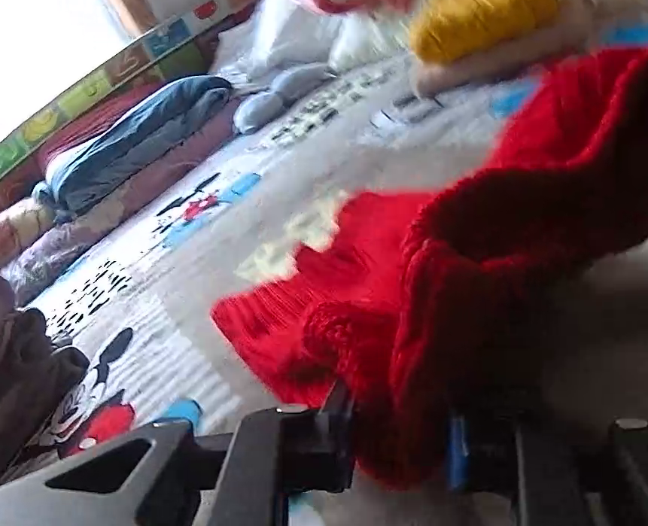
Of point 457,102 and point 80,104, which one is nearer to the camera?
point 457,102

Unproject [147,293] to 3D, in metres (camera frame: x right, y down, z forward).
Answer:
(-0.227, 0.039, 0.694)

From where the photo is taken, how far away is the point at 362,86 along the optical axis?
100.8 cm

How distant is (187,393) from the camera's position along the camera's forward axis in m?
0.411

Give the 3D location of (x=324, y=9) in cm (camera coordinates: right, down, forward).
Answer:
(-1.0, -52.7, 108.3)

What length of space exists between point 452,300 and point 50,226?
1.476 meters

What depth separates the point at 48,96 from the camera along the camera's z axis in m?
1.753

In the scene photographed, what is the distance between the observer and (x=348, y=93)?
1.026 m

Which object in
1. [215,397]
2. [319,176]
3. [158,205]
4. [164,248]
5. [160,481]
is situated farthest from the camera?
[158,205]

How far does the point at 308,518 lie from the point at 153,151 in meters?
1.320

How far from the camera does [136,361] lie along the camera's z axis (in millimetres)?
524

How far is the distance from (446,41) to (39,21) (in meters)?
1.702

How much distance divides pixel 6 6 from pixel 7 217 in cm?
87.1

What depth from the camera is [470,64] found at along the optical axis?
653 mm

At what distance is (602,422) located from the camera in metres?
0.206

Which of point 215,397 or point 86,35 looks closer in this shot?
point 215,397

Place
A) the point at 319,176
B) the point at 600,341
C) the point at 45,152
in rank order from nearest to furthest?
the point at 600,341 < the point at 319,176 < the point at 45,152

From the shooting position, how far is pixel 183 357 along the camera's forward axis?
1.541ft

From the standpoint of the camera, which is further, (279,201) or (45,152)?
(45,152)

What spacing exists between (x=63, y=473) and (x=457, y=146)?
0.495 m

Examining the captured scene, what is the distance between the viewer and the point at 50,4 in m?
1.701

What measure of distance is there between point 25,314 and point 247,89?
106.2 cm

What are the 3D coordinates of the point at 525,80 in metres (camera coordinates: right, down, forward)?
(0.221, -0.204, 0.570)
